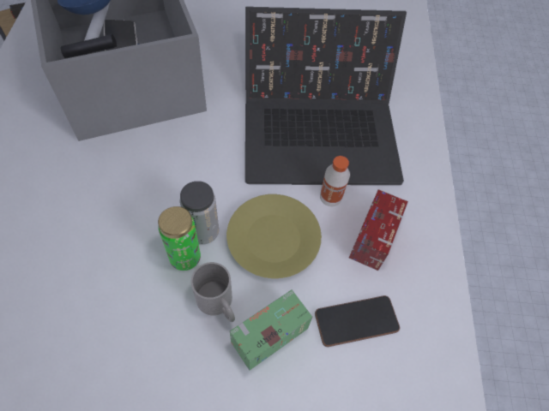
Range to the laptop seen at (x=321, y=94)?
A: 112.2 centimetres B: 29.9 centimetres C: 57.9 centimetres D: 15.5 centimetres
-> A
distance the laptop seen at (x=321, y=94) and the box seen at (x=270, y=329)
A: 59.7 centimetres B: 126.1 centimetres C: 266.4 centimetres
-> A
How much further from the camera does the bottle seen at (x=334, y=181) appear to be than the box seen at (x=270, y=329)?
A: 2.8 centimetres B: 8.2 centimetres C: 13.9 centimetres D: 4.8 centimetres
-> C
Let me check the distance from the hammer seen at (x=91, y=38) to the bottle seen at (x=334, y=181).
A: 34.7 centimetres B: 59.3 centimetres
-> B
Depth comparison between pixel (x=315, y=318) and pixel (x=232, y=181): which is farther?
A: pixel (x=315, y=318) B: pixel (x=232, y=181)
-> B
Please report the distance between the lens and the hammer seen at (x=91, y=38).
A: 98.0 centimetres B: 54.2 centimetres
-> A
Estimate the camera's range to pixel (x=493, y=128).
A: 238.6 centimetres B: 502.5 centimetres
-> A
